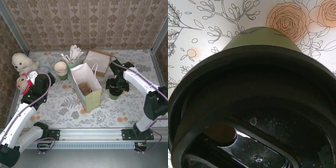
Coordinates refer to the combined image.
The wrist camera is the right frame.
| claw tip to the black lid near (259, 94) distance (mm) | 38 |
